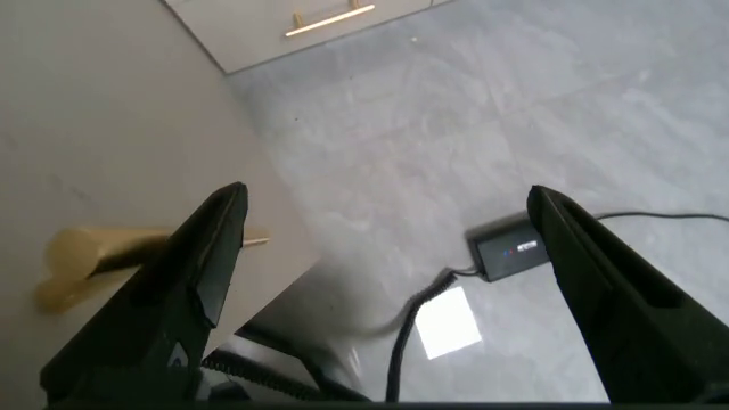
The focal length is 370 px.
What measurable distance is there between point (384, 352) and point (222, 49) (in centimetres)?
62.8

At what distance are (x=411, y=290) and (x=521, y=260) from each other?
8.80 inches

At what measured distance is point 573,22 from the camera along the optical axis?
787 millimetres

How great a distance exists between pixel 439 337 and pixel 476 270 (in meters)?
0.153

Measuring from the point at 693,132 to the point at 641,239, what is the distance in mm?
242

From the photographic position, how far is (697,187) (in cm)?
73.5

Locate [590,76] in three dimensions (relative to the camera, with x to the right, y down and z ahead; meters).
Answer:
(0.476, -0.268, 0.773)

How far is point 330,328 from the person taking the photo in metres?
0.751

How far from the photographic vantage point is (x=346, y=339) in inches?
29.45

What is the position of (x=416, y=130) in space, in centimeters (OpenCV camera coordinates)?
(11.1, -15.5, 77.7)

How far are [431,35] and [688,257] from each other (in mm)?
685

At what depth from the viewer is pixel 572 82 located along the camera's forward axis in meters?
0.773

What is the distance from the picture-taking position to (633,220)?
73.6 centimetres

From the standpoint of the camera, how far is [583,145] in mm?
758

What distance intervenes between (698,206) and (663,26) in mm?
382

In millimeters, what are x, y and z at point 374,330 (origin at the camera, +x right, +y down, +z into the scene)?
(23, 253, 748)

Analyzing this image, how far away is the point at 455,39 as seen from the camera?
0.788 meters

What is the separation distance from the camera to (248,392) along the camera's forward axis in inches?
20.46
